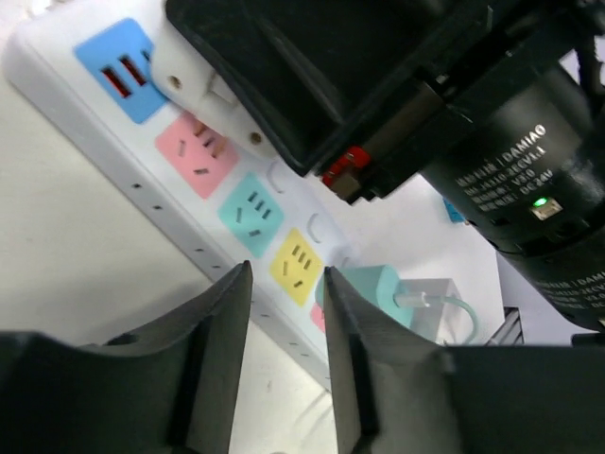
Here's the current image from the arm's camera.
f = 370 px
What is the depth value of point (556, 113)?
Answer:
Approximately 108 millimetres.
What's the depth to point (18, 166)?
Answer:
Roughly 144 millimetres from the viewpoint.
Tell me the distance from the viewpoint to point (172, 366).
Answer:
Roughly 62 millimetres.
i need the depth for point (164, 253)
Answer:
Depth: 186 millimetres.
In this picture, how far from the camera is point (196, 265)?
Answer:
The depth is 199 millimetres.
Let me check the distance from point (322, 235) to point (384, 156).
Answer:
Looks like 124 millimetres.
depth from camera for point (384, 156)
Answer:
It's roughly 118 millimetres from the lens.
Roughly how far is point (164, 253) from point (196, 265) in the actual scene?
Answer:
Best guess: 20 millimetres.
